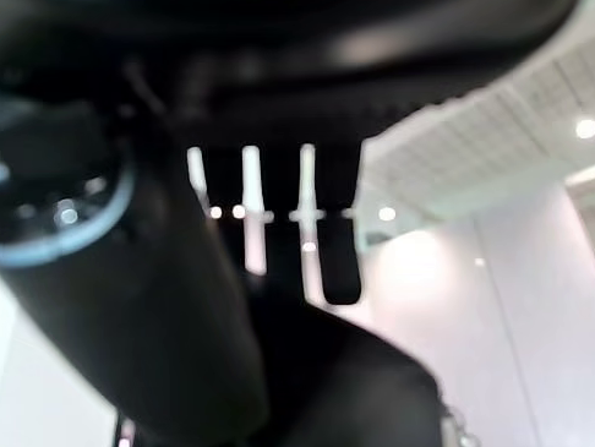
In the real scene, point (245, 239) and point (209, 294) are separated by 0.056 metres, point to point.
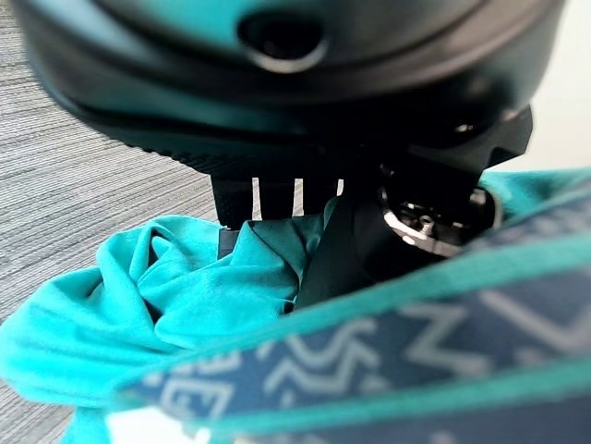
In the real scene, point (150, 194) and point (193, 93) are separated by 0.595 metres, point to point.
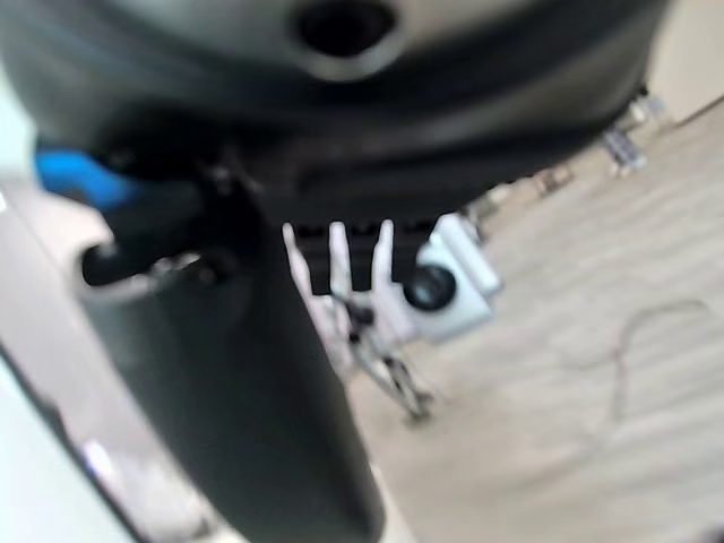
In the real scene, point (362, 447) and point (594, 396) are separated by 1.189 metres, point to point.
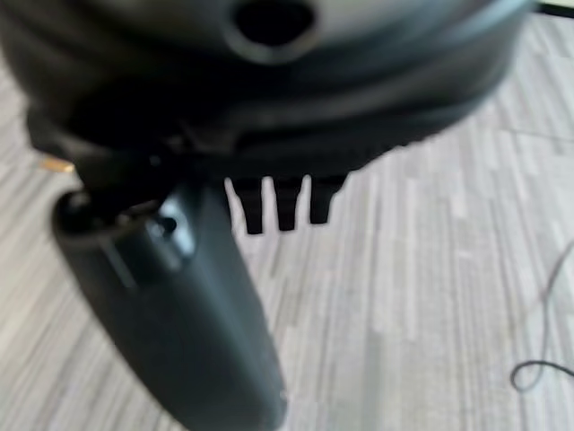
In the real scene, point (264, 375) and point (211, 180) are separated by 0.060 metres, point to point.
